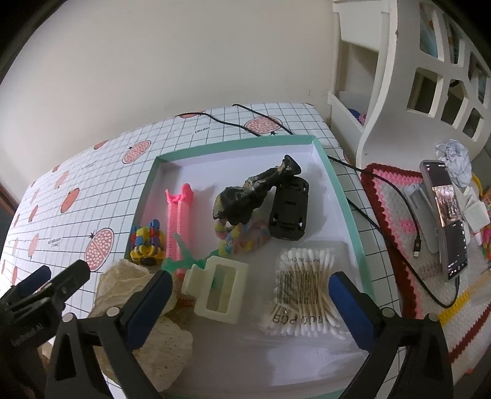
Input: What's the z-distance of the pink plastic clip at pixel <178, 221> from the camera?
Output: 19 cm
